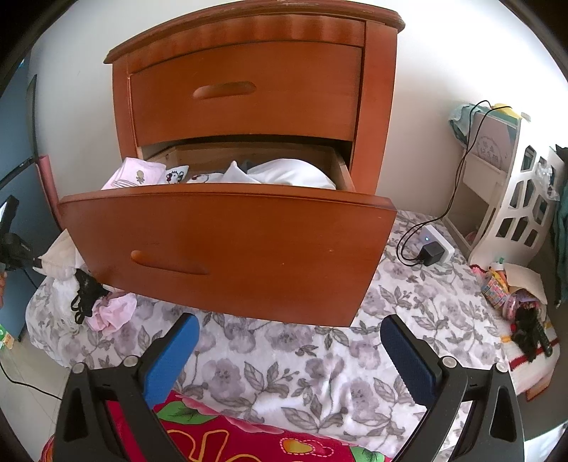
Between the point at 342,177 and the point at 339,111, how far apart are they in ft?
0.326

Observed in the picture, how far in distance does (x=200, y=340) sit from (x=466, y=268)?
675 mm

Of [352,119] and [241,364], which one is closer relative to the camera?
[352,119]

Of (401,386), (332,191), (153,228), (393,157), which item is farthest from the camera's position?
(393,157)

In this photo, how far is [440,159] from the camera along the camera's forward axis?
54.5cm

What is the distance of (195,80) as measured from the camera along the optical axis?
230 mm

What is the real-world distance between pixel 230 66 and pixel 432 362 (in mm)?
365

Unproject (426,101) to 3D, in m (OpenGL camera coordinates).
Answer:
(0.416, 0.447, -0.439)

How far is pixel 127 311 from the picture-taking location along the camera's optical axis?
337 millimetres

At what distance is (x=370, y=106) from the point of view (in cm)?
23.2

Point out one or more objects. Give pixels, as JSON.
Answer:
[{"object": "red patterned blanket", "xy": [227, 437]}]

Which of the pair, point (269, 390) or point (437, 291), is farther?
point (437, 291)

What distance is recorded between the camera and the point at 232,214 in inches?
5.77

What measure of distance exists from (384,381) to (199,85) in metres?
0.529

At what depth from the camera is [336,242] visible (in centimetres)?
15.2

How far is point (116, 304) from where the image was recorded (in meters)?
0.308

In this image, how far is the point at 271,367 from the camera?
0.294 m

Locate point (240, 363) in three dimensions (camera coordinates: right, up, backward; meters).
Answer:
(-0.071, -0.173, -0.296)
